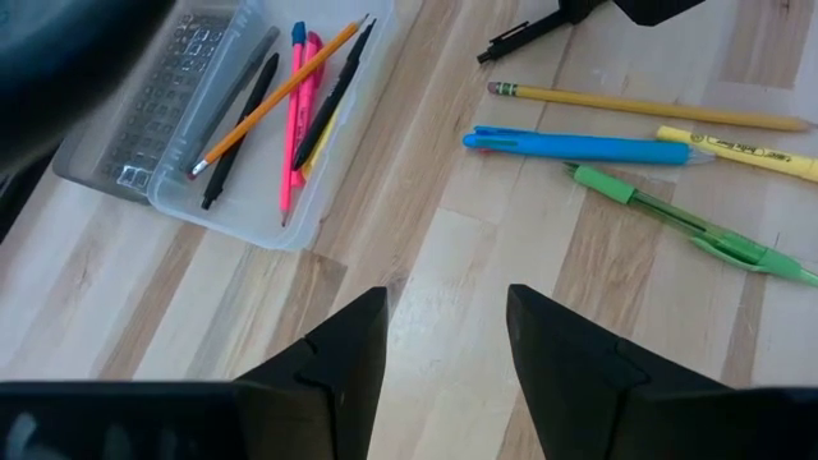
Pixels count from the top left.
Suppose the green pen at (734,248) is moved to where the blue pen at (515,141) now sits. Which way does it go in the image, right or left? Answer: left
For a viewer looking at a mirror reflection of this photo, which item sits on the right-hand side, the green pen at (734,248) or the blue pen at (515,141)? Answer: the blue pen
